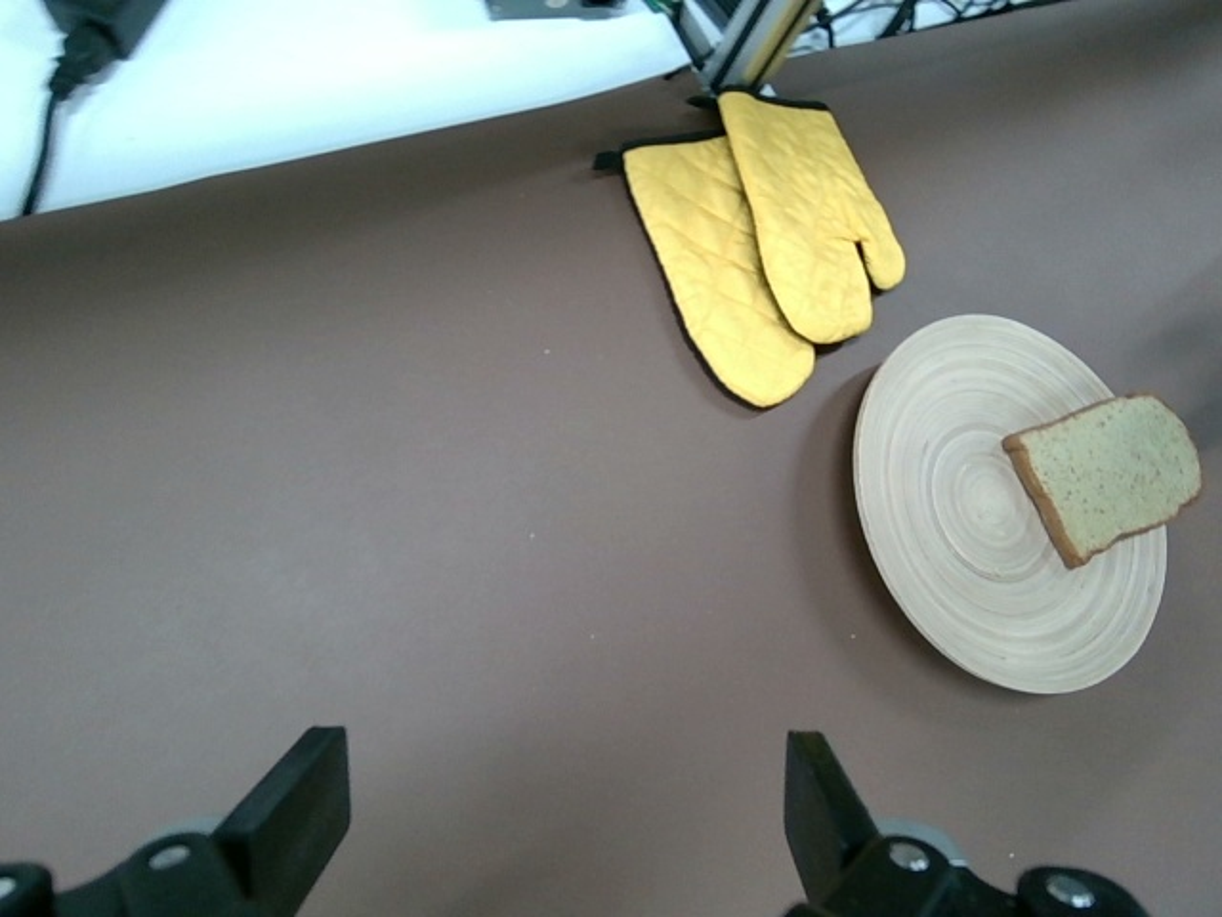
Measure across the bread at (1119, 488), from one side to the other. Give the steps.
Physical span ≈ 10.7 cm
Edge pixels: (1081, 410), (1141, 532)
Span in pixels = √((1141 - 1081)² + (532 - 410)²) = 136 px
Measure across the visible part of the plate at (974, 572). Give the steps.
Physical span ≈ 30.1 cm
Edge pixels: (933, 326), (1076, 688)
Span in pixels = √((1076 - 933)² + (688 - 326)²) = 389 px
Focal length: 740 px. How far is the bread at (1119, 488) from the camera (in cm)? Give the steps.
Distance from the camera = focal length × physical span / span in pixels = 740 × 10.7 / 136 = 58.2 cm
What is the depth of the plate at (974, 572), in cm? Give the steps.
Distance from the camera = focal length × physical span / span in pixels = 740 × 30.1 / 389 = 57.3 cm
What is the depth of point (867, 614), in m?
0.55
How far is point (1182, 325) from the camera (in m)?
0.75
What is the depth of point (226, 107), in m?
0.49
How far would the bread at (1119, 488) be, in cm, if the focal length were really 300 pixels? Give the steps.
Distance from the camera = focal length × physical span / span in pixels = 300 × 10.7 / 136 = 23.6 cm
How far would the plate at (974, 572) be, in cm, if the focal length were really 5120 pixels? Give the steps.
Distance from the camera = focal length × physical span / span in pixels = 5120 × 30.1 / 389 = 396.2 cm
